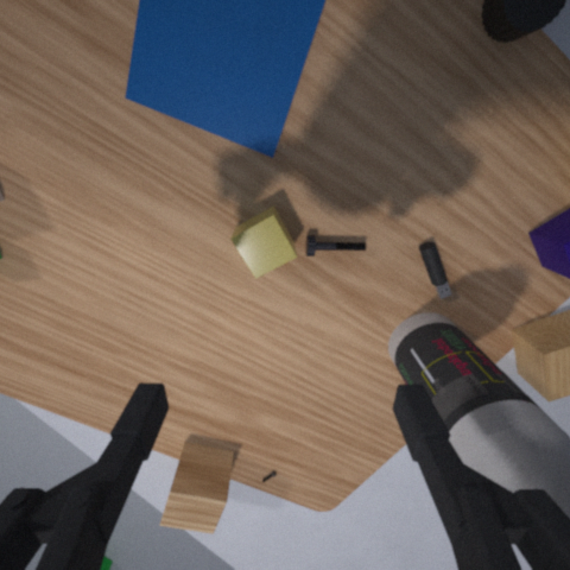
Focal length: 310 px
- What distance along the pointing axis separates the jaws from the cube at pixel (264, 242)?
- approximately 0.093 meters
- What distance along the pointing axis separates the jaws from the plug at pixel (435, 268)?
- approximately 0.114 meters
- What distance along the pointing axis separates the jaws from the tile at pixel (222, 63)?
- approximately 0.120 meters
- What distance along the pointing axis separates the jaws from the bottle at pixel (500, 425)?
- approximately 0.019 meters
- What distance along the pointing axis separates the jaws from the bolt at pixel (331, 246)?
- approximately 0.113 meters
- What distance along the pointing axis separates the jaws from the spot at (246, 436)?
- approximately 0.114 meters
